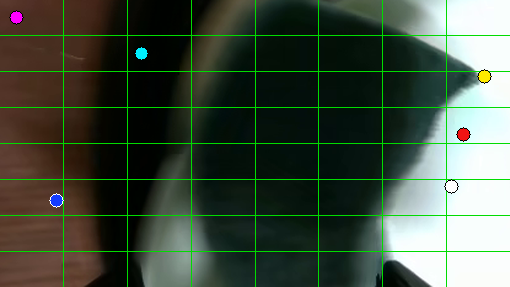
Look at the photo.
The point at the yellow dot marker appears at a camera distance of 0.130 m.
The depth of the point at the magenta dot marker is 0.118 m.
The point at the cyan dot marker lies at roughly 0.122 m from the camera.
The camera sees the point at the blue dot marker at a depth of 0.127 m.
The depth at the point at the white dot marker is 0.134 m.
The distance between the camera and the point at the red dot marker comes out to 0.132 m.
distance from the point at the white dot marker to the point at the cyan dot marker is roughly 0.110 m
